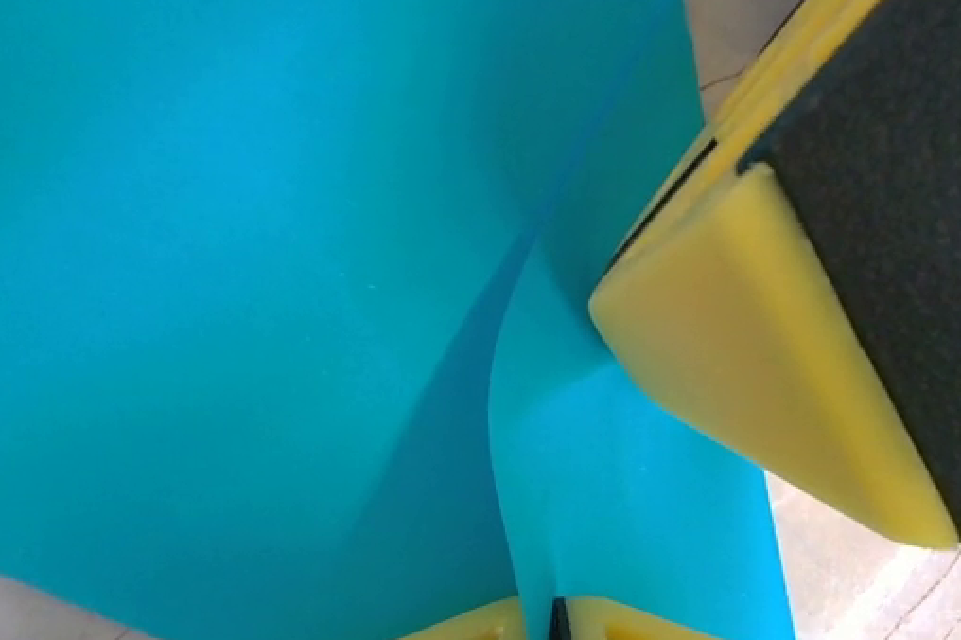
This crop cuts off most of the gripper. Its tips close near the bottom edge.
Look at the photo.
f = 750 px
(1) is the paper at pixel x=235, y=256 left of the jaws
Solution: Yep.
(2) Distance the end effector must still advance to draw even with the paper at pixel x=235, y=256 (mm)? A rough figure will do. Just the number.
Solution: 7
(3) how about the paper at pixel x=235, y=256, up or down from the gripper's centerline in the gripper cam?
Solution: up
